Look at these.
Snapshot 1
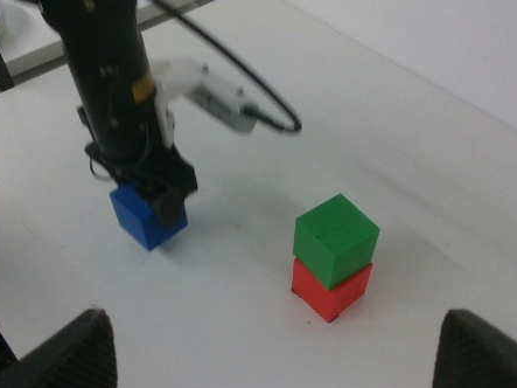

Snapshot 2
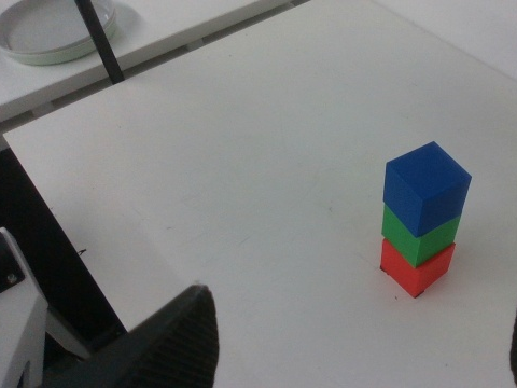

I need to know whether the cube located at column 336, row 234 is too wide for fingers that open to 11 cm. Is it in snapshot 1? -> no
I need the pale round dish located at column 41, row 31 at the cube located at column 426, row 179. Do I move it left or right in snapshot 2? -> right
